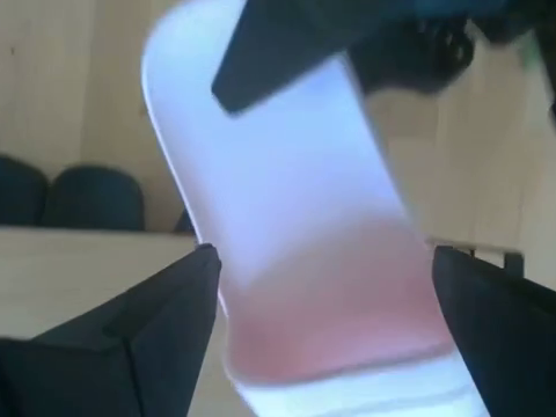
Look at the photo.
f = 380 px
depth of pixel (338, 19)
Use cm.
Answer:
Estimated at 9.2 centimetres.
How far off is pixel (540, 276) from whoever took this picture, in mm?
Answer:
It's roughly 369 millimetres from the lens.
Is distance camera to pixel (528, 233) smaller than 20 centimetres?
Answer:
nope
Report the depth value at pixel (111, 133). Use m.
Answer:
Its depth is about 0.328 metres.
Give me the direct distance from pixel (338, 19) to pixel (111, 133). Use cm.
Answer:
roughly 28.5 centimetres
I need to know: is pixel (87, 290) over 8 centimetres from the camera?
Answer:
yep
